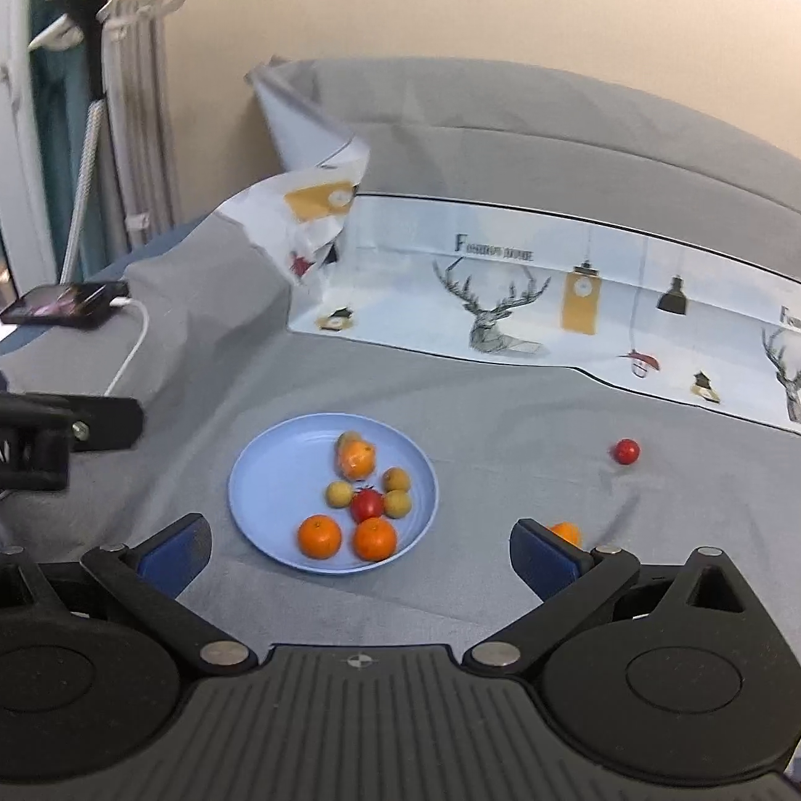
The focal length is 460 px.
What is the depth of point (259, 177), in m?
0.91
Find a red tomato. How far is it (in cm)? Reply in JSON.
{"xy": [367, 501], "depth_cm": 40.7}
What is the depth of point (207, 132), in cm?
88.0
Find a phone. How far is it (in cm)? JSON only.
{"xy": [56, 304], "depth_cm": 38.4}
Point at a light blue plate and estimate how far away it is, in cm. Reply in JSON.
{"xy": [281, 474], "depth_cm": 45.2}
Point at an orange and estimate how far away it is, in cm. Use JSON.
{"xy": [320, 535], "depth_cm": 37.3}
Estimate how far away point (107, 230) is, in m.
0.82
